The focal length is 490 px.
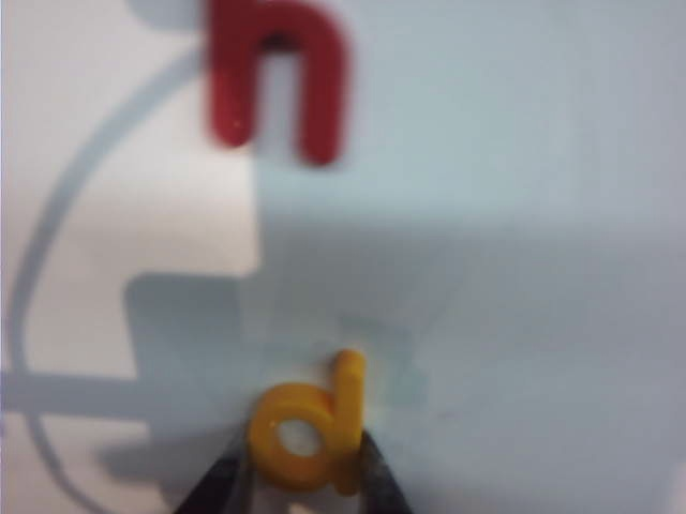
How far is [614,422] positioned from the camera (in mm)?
92

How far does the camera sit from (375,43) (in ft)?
0.23

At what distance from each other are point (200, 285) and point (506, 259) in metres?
0.05

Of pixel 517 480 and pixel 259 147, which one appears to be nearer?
pixel 259 147

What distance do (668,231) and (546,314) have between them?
0.02m

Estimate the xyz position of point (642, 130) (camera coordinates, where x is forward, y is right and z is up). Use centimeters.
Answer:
(7.1, 4.3, 1.8)

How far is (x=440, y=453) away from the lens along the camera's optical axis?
9.9 cm

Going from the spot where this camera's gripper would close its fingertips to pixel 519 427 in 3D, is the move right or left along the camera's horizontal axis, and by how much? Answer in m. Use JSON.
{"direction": "right", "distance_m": 0.042}

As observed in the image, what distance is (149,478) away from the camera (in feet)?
0.35

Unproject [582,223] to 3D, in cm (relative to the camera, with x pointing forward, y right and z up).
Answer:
(7.7, 3.7, 0.5)

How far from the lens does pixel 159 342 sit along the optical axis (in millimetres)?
93

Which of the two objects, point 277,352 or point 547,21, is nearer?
point 547,21

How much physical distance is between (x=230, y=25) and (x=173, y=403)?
0.07 meters

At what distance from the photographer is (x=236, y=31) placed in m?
0.07

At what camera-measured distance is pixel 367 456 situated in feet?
0.29

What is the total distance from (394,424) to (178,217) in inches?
2.23

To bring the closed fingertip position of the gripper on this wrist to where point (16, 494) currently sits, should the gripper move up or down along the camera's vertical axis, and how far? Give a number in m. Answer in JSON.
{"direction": "down", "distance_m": 0.019}

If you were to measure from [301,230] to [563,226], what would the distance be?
0.139 feet

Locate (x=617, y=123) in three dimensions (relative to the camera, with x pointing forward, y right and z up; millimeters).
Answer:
(71, 39, 19)

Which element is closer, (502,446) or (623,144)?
(623,144)

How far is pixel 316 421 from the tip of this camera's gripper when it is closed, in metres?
0.009

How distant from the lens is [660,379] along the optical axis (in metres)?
0.09

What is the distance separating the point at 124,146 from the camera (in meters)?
0.08

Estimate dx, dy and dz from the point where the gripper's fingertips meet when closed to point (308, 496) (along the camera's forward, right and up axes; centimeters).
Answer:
(1.0, 0.0, -1.5)

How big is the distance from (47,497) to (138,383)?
0.04m
